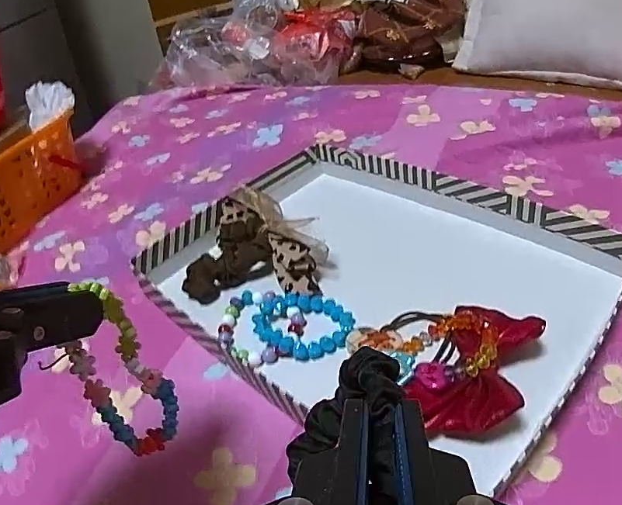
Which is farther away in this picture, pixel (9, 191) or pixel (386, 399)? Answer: pixel (9, 191)
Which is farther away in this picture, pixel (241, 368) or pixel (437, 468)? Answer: pixel (241, 368)
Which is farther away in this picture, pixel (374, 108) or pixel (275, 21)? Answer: pixel (275, 21)
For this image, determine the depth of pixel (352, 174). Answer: 0.466 m
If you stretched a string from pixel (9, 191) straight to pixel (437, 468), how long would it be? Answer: 0.659 m
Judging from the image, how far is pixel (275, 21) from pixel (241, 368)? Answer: 0.921 m
